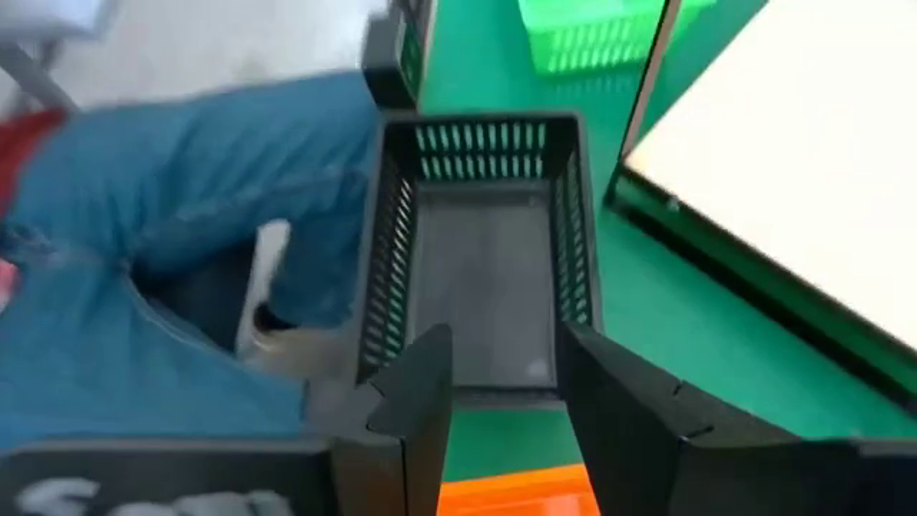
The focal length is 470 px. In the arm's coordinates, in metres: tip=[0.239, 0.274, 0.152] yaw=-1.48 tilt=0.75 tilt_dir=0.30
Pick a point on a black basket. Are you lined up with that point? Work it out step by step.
Black basket: at (479, 238)
Where the gripper would land if lowered straight down: (534, 393)
Gap right in the picture: about -0.029 m
Gap up in the picture: about 0.093 m
Picture right, in the arm's axes = (cos(yaw), sin(yaw)) = (cos(-1.48), sin(-1.48)) = (0.091, -0.996)
Picture up, in the arm's axes = (-sin(yaw), cos(yaw)) = (0.996, 0.091)
Move = gap right * picture right + gap up * picture up = -0.029 * (0.091, -0.996) + 0.093 * (0.996, 0.091) = (0.090, 0.037) m
New position = tip + move = (0.239, 0.274) + (0.090, 0.037) = (0.329, 0.311) m
Distance to move = sqrt(0.090^2 + 0.037^2) = 0.097 m
Lined up (within 0.02 m)? 0.097 >= 0.02, so no
